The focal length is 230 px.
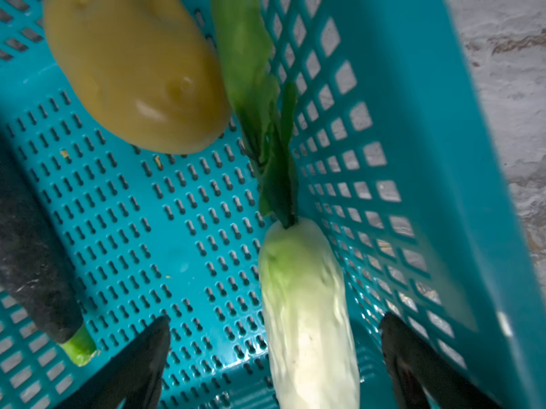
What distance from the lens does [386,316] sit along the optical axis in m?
0.099

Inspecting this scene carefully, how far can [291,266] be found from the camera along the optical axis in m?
0.118

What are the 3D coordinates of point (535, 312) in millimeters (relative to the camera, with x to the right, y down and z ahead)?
(56, 22, 48)

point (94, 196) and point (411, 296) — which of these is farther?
point (94, 196)

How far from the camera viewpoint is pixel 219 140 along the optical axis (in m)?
0.148

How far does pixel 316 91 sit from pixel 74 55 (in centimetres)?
10.4

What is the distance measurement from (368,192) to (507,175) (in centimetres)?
13.5

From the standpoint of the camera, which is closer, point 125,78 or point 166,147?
point 125,78

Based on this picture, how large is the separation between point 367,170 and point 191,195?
121 millimetres

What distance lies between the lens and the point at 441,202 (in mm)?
49

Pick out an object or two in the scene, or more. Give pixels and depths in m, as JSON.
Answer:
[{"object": "teal basket", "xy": [422, 142], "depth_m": 0.047}, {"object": "white-green radish", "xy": [307, 319], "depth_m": 0.120}, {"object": "dark cucumber", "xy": [14, 247], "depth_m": 0.139}]

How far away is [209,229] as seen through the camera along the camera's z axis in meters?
0.157

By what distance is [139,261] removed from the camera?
0.544 ft

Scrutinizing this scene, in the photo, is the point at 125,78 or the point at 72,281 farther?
the point at 72,281

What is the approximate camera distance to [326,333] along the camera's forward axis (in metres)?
0.122

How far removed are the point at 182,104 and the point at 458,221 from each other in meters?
0.111

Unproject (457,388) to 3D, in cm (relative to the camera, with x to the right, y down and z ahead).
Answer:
(4.9, 4.6, 6.1)

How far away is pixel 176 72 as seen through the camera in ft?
0.333
